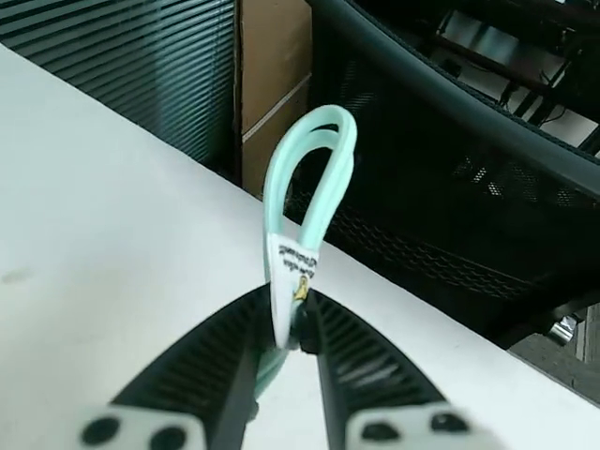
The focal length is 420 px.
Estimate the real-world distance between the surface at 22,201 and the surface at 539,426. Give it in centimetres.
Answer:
51.6 centimetres
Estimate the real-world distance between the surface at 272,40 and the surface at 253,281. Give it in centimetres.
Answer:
88.6 centimetres
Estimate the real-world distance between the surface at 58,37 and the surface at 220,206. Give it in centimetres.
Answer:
50.9 centimetres
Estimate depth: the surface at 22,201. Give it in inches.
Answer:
15.6 inches
